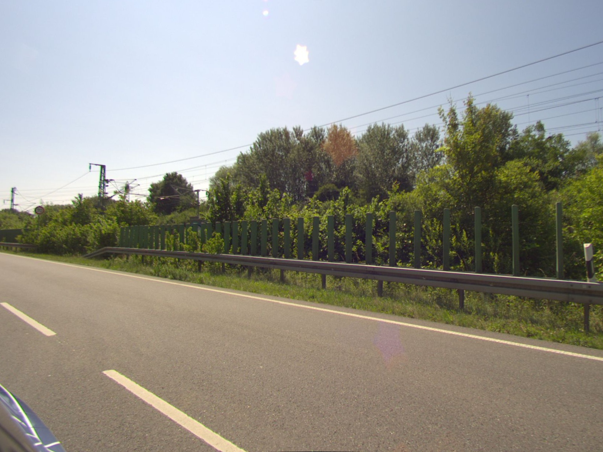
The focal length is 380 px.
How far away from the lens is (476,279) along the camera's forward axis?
21.1 ft

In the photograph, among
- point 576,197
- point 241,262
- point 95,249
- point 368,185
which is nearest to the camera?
point 576,197

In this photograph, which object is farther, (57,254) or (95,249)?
(57,254)

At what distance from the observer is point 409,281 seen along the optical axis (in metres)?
7.54

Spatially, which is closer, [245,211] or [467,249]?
[467,249]

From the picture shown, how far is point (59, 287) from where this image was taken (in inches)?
430

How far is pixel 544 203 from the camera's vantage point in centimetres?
988

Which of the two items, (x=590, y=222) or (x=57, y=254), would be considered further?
(x=57, y=254)

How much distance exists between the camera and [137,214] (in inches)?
1082

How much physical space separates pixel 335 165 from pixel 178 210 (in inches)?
1532

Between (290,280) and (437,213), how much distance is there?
4.75 meters

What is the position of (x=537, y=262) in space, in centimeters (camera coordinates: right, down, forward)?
(598, 89, 925)

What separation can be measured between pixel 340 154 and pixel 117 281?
141 ft

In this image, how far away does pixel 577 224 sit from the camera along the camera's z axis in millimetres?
9088

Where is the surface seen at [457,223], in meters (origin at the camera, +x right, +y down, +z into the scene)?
(4.40, -0.07, 10.38)

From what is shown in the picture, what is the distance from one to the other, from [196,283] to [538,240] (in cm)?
956

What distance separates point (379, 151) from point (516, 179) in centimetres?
3713

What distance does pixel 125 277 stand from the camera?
43.6 ft

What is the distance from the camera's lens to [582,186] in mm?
8592

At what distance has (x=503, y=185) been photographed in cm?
974

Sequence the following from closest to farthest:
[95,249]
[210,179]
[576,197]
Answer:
[576,197] < [95,249] < [210,179]

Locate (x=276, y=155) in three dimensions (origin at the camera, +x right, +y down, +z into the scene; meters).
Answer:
(-3.91, -10.90, 59.86)

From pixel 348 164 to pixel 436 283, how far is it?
48252 millimetres
